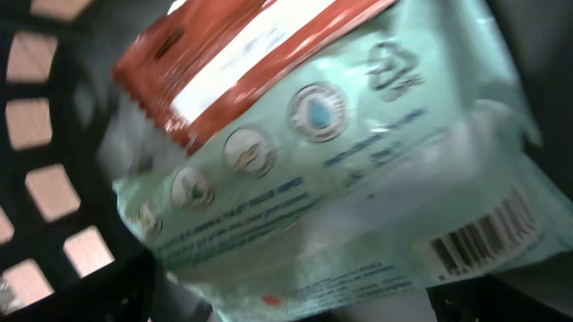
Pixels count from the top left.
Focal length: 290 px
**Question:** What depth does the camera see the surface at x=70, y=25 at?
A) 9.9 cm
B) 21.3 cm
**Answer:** A

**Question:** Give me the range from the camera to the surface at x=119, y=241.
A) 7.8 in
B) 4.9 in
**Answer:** B

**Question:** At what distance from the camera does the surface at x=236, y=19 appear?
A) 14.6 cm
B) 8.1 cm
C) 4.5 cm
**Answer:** B

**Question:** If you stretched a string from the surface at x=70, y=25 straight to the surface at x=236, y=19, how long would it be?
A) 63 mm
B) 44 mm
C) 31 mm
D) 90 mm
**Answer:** A

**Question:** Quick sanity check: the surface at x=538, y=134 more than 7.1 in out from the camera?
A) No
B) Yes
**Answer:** A

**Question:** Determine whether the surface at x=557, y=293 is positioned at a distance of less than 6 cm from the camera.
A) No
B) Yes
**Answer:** A

